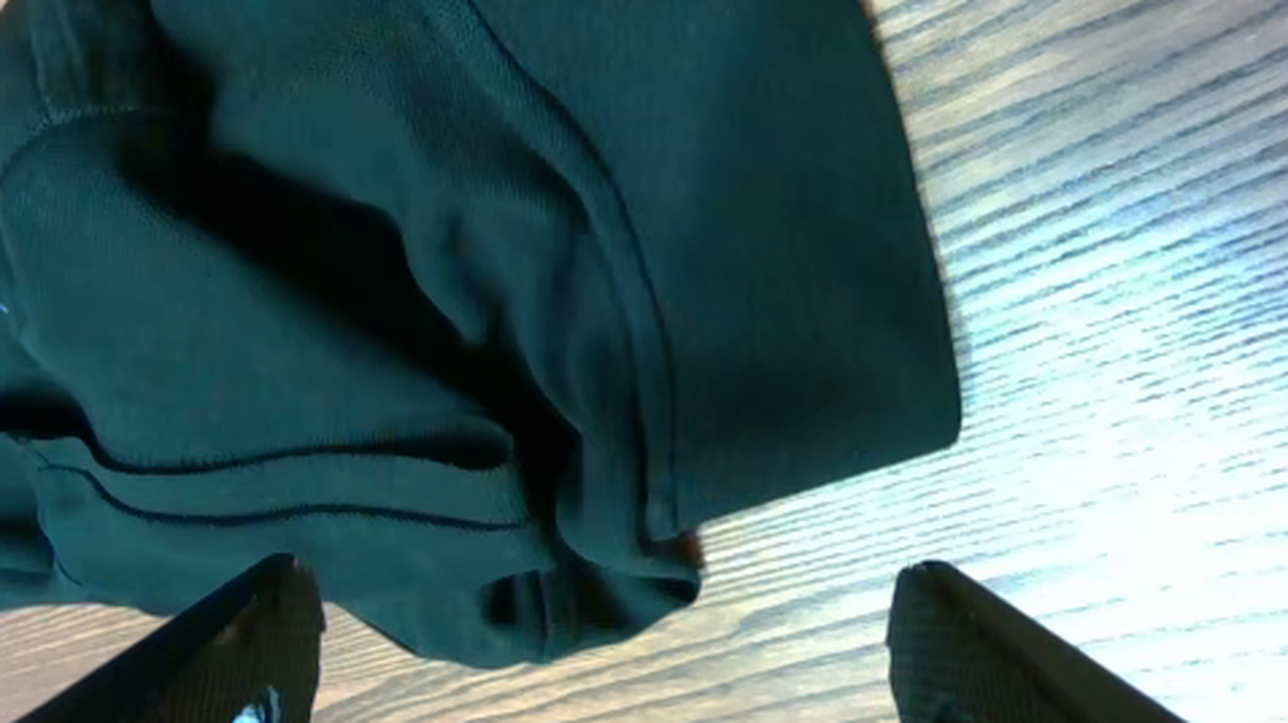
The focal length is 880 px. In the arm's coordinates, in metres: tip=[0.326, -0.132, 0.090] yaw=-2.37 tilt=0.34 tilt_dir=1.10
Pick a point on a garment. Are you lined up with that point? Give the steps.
Garment: at (398, 273)
Spot straight below the gripper: (745, 261)
Error right in the picture: about -0.070 m
Error up in the picture: about -0.012 m
Picture right, in the arm's axes = (cos(yaw), sin(yaw)) = (cos(-2.37), sin(-2.37)) = (-0.717, -0.697)
Picture up, in the arm's axes = (-sin(yaw), cos(yaw)) = (0.697, -0.717)
Move = error right * picture right + error up * picture up = -0.070 * (-0.717, -0.697) + (-0.012) * (0.697, -0.717) = (0.042, 0.057) m
Target = tip + move = (0.326, -0.132) + (0.042, 0.057) = (0.368, -0.075) m
Length of the move = sqrt(0.042^2 + 0.057^2) = 0.071 m
Lined up (within 0.02 m)? 0.071 >= 0.02, so no
